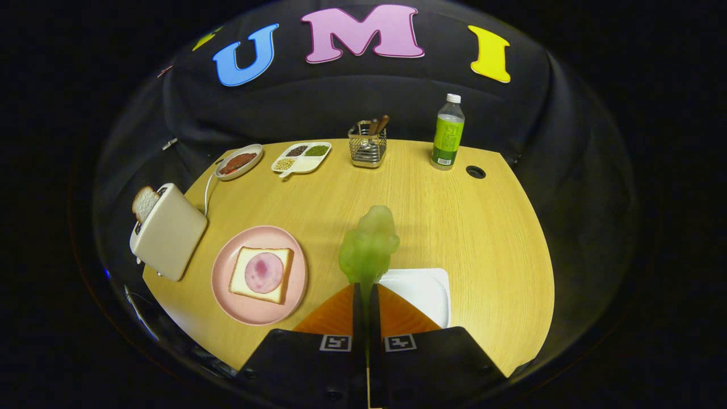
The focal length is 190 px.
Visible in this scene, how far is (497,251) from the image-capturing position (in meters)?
0.271

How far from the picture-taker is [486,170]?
0.433 metres

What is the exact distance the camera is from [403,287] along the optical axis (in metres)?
0.248

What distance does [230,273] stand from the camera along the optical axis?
263mm

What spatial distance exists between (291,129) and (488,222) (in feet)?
2.415

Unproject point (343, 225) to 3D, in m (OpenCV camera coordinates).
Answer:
(-0.046, 0.029, 0.341)

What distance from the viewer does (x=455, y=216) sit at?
1.100ft

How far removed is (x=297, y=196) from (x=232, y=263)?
0.741 feet

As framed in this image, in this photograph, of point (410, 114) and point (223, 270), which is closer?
point (223, 270)

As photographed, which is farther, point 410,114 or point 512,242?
point 410,114

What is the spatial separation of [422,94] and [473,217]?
45.9 centimetres

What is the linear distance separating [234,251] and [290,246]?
132mm

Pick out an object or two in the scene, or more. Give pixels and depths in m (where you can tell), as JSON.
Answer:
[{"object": "leafy greens", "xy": [371, 243]}, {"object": "wooden table", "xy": [454, 216], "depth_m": 0.335}, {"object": "white tray", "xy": [423, 289], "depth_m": 0.240}, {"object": "green-labelled bottle", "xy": [448, 133], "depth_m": 0.345}, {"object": "cream toaster", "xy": [170, 230]}, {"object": "pink plate", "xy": [224, 267], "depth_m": 0.263}]

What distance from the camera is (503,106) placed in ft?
1.359

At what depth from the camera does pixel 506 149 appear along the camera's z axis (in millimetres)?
567

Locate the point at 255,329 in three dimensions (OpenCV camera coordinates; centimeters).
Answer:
(-18.4, 22.0, 20.0)

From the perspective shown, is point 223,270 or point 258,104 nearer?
point 223,270

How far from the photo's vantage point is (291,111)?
54.8 cm
